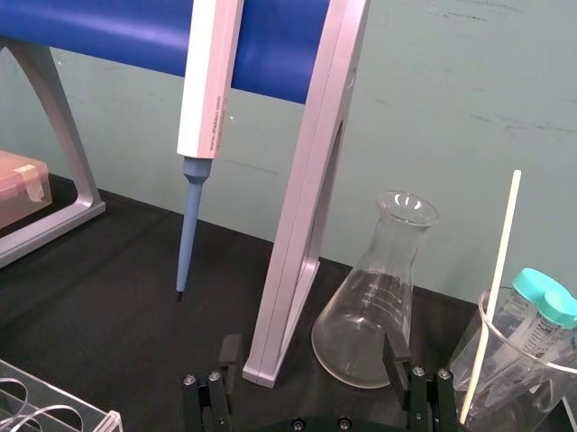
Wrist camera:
Where along the depth axis is the point at (419, 219), counting from the camera (centimetres)? A rough figure will do.

24 cm or so.

depth check: the point at (412, 133) vs the point at (520, 292), which is farther

The point at (412, 133) lies farther out.

From where this photo was taken, how far away is the point at (513, 150) (centimetres)? A rough figure will do.

Estimated at 53 cm.

